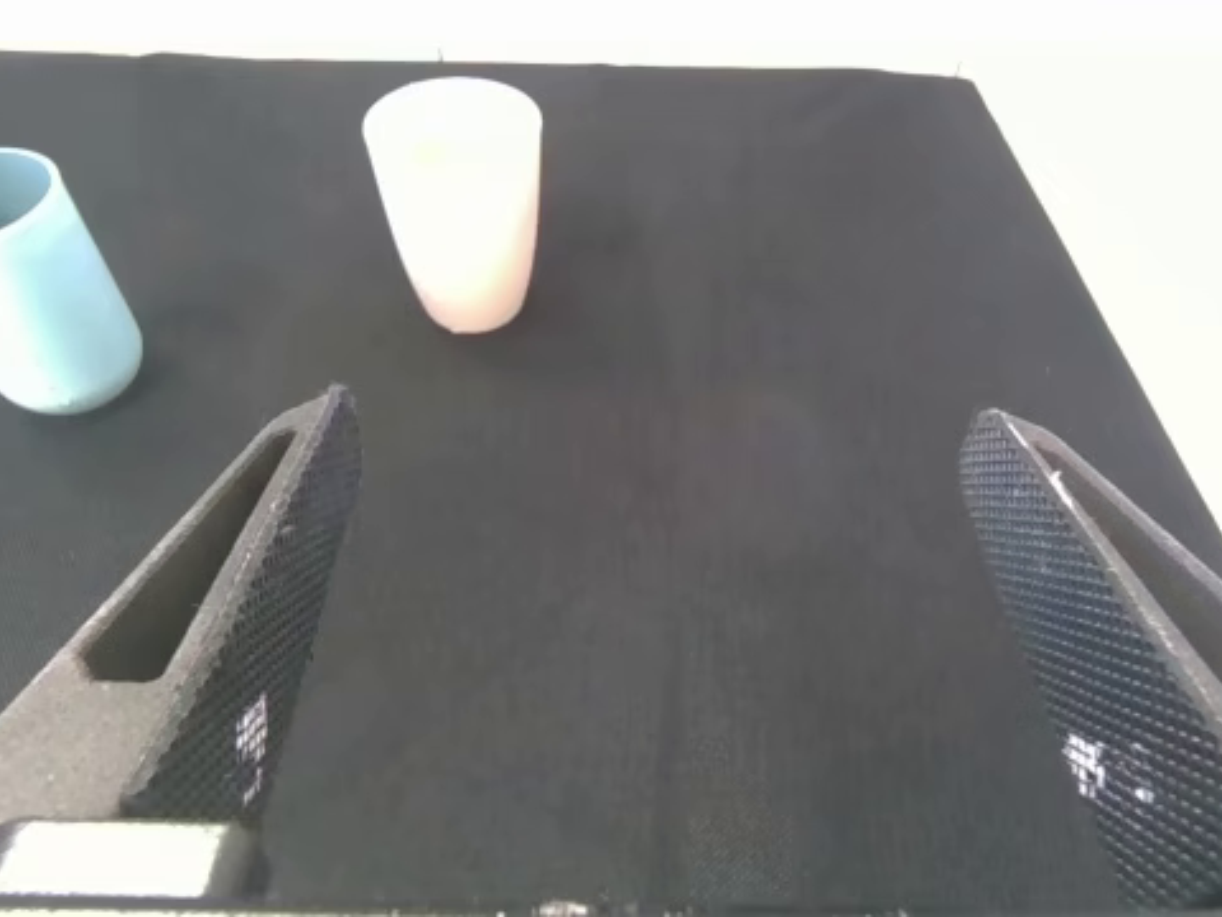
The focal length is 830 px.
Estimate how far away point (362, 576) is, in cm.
37.5
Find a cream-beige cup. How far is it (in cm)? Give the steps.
Location: (459, 197)
Opposite edges: (451, 77), (451, 332)
Size in pixels = 332 - 77 = 255 px
Physical size ≈ 12.7 cm
Depth = focal length · physical size / size in pixels = 830 · 12.7 / 255 = 41.3 cm
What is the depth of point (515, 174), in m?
0.390
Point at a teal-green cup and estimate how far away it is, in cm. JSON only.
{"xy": [3, 276], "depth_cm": 34.6}
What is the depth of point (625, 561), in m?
0.374
